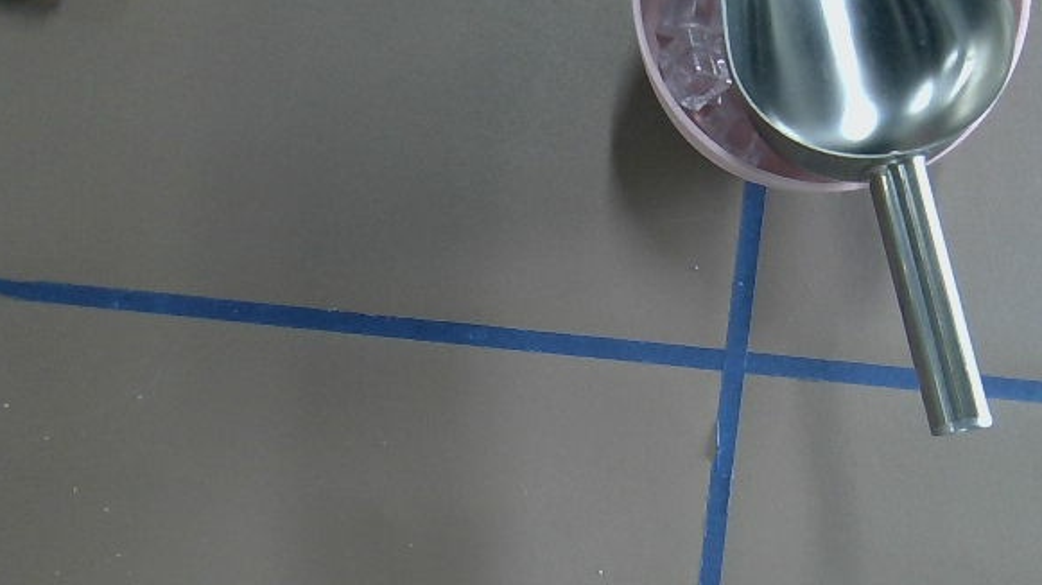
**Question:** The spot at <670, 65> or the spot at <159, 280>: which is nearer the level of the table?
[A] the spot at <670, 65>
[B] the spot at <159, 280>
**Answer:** [B] the spot at <159, 280>

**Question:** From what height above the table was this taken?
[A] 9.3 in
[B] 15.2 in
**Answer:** [B] 15.2 in

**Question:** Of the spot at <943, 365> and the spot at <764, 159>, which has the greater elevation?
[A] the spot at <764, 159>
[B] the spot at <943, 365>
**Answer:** [B] the spot at <943, 365>

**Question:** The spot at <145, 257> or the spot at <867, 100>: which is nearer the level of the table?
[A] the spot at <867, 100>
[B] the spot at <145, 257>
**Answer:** [B] the spot at <145, 257>

